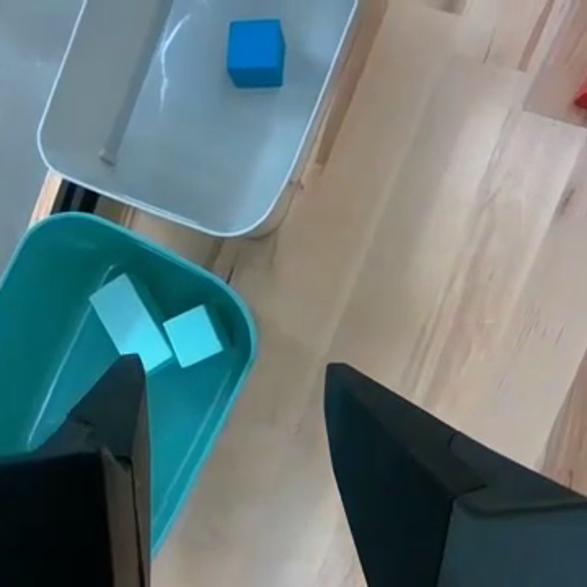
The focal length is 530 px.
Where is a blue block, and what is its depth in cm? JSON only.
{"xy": [256, 35], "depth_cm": 31.0}
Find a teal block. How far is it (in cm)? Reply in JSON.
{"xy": [191, 328], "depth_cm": 31.6}
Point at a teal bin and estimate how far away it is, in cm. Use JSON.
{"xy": [43, 353], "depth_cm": 35.0}
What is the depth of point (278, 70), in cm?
31.5
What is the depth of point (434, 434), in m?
0.07
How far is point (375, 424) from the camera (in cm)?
7.7
